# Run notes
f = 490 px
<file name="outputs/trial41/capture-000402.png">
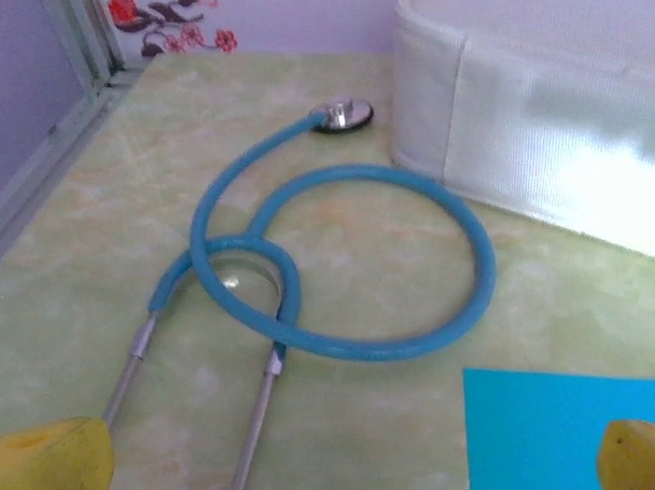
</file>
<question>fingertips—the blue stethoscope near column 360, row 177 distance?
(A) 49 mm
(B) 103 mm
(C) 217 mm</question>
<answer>(C) 217 mm</answer>
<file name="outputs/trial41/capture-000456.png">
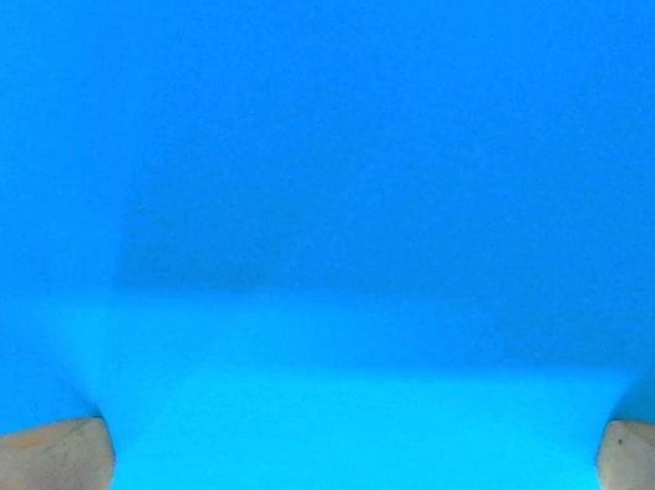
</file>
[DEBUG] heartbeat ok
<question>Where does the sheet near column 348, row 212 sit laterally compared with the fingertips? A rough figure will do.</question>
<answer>left: 1 mm</answer>
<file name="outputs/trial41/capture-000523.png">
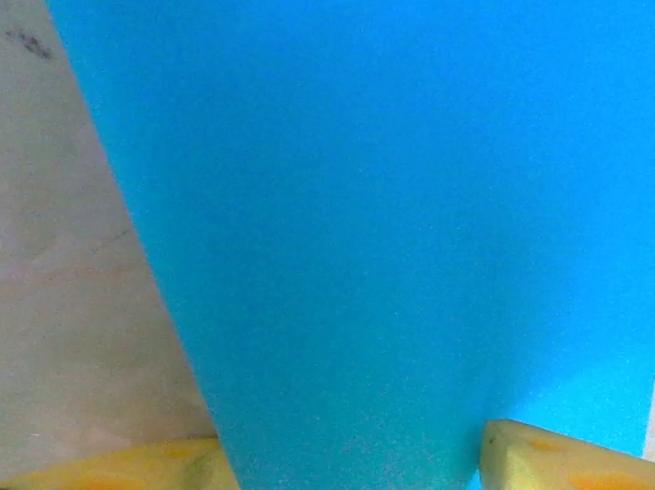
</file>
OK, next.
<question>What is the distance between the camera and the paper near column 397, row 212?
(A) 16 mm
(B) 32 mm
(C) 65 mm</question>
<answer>(C) 65 mm</answer>
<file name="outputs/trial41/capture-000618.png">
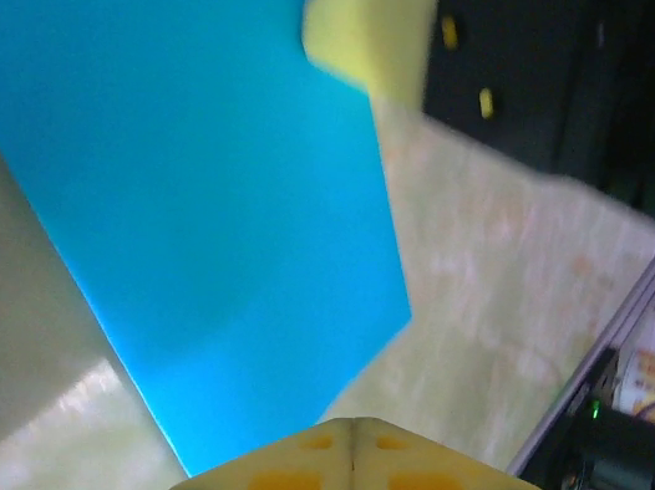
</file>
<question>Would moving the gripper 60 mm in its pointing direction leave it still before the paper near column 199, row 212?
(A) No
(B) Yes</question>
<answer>(A) No</answer>
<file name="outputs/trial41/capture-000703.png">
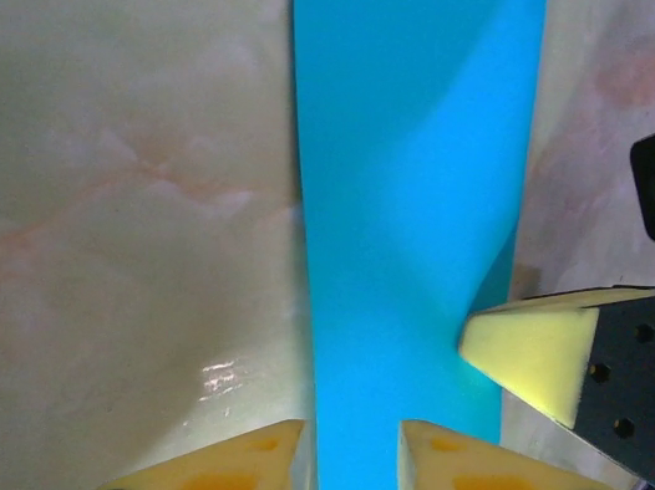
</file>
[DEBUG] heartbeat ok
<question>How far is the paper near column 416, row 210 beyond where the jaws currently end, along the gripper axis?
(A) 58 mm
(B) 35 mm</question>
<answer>(A) 58 mm</answer>
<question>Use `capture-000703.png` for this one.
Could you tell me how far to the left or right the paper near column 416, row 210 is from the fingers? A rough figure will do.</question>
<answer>right: 17 mm</answer>
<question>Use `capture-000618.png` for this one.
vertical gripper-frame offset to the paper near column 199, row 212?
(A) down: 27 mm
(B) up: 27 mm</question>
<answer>(B) up: 27 mm</answer>
